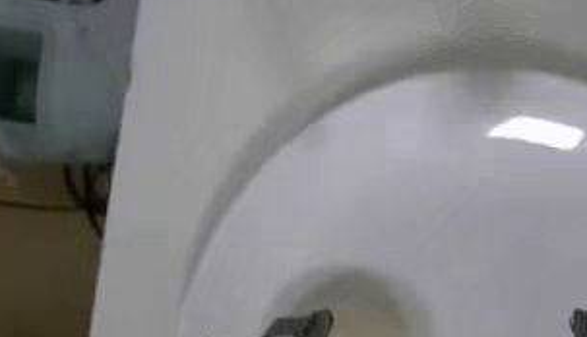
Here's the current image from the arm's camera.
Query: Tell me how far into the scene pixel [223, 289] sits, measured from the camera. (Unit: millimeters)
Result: I'd estimate 338 millimeters.
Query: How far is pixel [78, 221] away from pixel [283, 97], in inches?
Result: It comes to 33.6 inches.
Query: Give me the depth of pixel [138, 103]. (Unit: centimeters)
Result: It's roughly 36.7 centimeters from the lens.
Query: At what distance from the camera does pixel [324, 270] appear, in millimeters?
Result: Pixel [324, 270] sits about 342 millimeters away.
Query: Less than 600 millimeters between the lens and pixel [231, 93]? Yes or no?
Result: Yes.
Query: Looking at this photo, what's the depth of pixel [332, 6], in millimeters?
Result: I'd estimate 353 millimeters.
